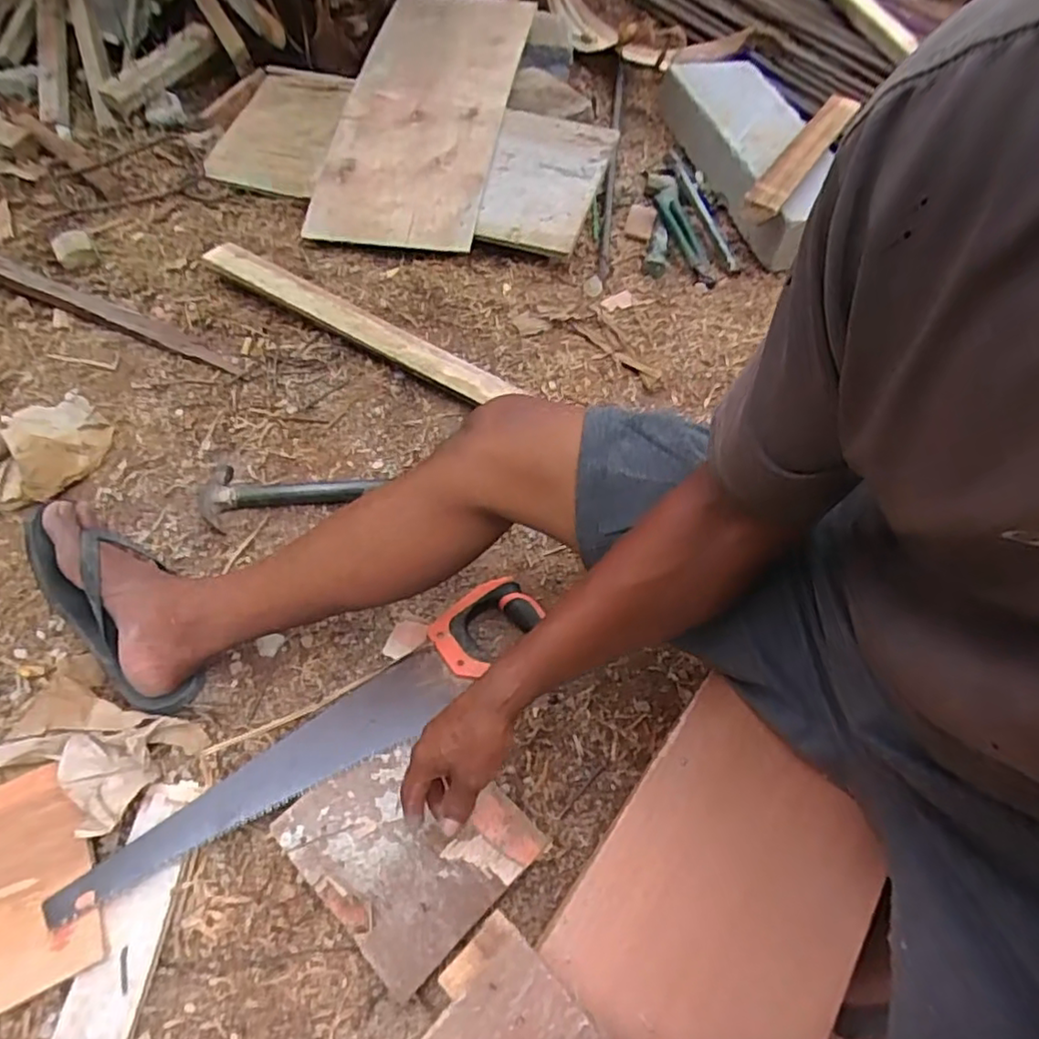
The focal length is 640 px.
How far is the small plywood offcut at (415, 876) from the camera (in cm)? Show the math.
Opposite edges: (302, 795), (449, 955)
Actual span ≈ 20.6 cm
Apparent span = √((449 − 302)² + (955 − 795)²) = 217 px
Depth = focal length × actual span / apparent span = 640 × 20.6 / 217 = 60.8 cm
